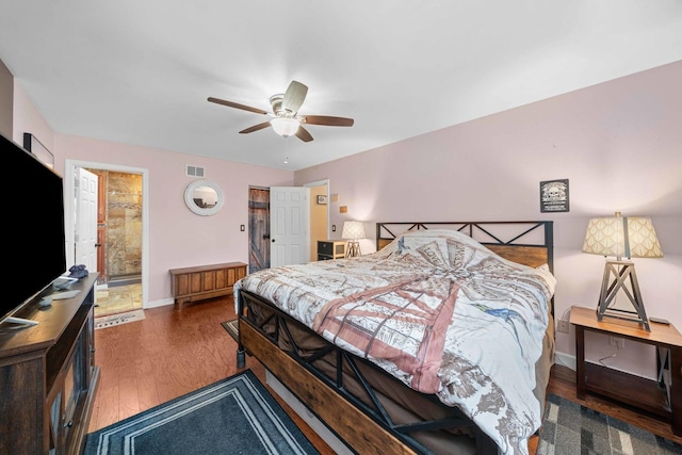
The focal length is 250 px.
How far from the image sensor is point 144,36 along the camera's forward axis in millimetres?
1570

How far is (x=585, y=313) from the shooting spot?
78.8 inches

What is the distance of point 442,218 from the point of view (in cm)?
309

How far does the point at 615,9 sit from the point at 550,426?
2456mm

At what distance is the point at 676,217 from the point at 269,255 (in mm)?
5305

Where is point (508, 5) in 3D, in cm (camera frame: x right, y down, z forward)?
(90, -119, 136)

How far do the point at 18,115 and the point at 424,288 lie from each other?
3.52 m

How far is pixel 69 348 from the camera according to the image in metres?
1.21

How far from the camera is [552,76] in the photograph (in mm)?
1998

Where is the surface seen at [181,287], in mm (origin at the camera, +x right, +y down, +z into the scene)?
(-2350, 880, 3730)

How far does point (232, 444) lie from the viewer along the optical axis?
144cm

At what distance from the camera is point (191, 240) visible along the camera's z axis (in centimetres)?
417

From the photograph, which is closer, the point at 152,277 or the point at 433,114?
the point at 433,114

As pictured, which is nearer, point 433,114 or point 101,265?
point 433,114

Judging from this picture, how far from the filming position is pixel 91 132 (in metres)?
3.16

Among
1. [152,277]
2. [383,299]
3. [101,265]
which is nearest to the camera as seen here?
[383,299]

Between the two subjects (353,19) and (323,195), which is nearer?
(353,19)

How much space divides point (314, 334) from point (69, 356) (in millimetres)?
1152

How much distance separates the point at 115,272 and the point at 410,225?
6118 mm

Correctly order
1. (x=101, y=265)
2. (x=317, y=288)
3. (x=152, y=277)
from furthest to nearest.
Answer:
(x=101, y=265)
(x=152, y=277)
(x=317, y=288)

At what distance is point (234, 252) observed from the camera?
466cm

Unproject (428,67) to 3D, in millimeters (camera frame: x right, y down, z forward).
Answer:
(654, -1189, 1882)

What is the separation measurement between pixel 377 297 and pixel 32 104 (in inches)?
143
